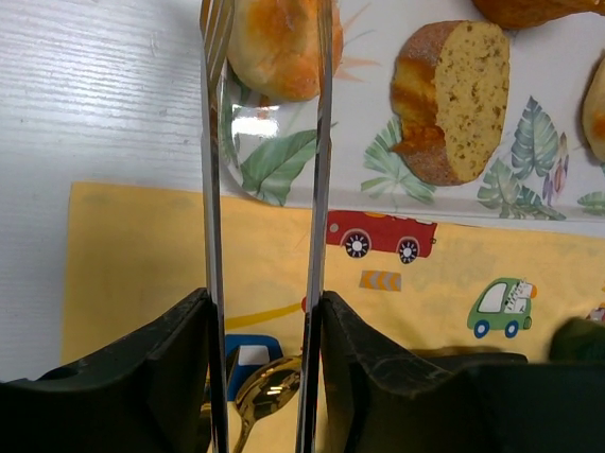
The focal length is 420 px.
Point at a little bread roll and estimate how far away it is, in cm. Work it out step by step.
Position in the image: (273, 52)
Endpoints: (229, 47), (318, 47)
Apparent size = 318 - 229 = 89 px
True size ≈ 4.4 cm
Distance from the camera = focal length * true size / apparent size = 420 * 4.4 / 89 = 20.8 cm
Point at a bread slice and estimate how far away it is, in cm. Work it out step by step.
Position in the image: (452, 70)
Endpoints: (450, 21), (450, 185)
Apparent size = 185 - 21 = 164 px
True size ≈ 10.3 cm
Distance from the camera = focal length * true size / apparent size = 420 * 10.3 / 164 = 26.4 cm
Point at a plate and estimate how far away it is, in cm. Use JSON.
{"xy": [551, 181], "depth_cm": 36.2}
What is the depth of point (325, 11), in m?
0.20
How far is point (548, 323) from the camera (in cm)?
41.6
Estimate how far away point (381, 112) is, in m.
0.28
